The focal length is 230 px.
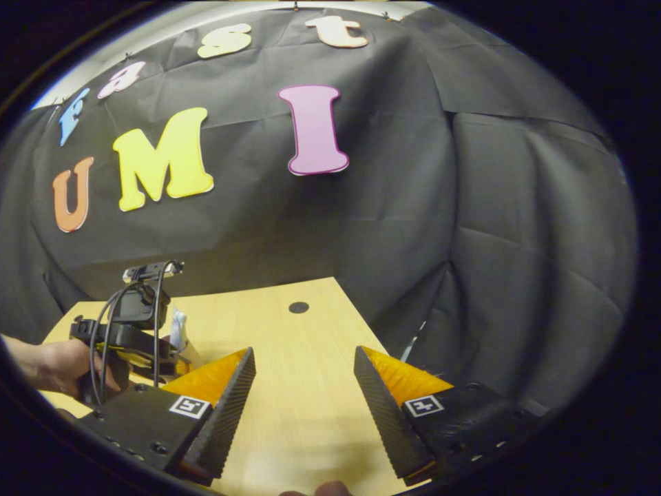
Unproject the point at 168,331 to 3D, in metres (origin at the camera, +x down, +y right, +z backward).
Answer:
(0.233, -0.391, -0.397)

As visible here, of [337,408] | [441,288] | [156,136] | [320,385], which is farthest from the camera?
[441,288]

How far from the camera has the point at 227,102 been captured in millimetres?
446

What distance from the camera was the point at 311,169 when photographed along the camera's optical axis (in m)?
0.541

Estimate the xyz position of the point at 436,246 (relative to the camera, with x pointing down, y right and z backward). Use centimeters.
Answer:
(-0.6, 34.2, -65.3)

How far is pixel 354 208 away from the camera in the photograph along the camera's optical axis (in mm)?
606

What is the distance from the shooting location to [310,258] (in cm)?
63.6

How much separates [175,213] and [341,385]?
617mm

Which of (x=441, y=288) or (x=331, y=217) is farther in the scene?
(x=441, y=288)

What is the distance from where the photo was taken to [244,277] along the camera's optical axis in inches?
23.81

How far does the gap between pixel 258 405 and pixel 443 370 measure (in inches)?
29.48

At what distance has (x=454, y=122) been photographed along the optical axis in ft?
1.712

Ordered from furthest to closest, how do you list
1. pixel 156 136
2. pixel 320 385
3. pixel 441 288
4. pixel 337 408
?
1. pixel 441 288
2. pixel 156 136
3. pixel 320 385
4. pixel 337 408

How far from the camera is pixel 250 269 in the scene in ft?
1.975

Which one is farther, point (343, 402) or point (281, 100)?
point (281, 100)

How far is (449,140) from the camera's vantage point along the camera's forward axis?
553mm

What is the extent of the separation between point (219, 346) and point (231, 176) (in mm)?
472

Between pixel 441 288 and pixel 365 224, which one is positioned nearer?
pixel 365 224

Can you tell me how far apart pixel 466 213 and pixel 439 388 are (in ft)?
2.132

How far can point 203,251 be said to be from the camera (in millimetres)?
546

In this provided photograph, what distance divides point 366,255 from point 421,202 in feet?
0.816

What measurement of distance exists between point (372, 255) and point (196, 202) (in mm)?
533

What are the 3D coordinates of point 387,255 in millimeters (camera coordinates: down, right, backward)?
(26, 174, -660)
